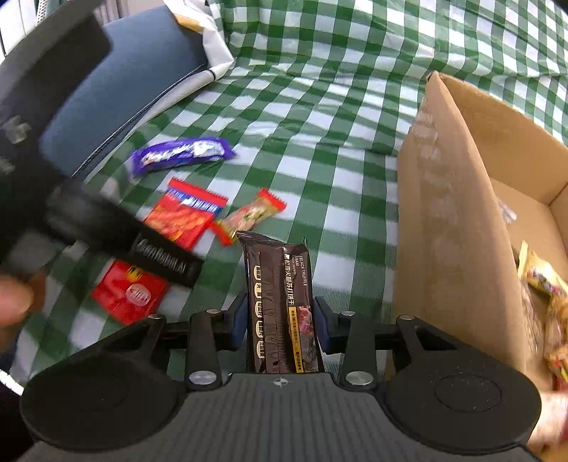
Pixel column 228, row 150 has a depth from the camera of 285 millimeters.
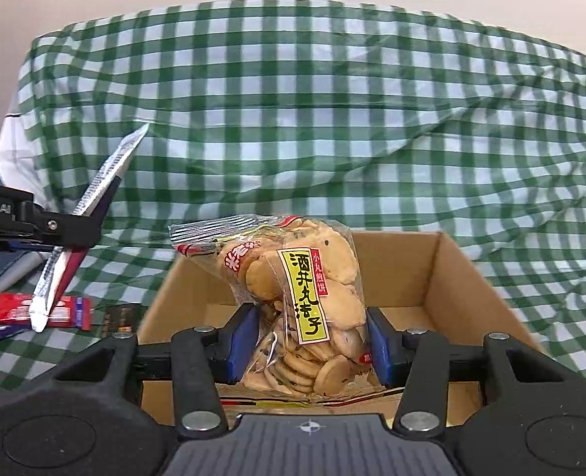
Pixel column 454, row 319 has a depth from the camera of 359 millimeters.
